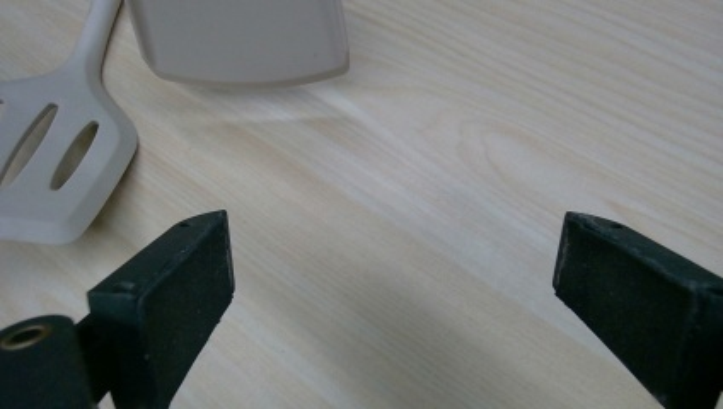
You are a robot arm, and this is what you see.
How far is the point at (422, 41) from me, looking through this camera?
22.1 cm
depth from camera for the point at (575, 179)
18.6 cm
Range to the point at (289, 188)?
19.0 cm
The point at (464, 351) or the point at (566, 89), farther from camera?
the point at (566, 89)
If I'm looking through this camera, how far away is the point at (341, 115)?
20.5 cm
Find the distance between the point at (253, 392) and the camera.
15.6 cm
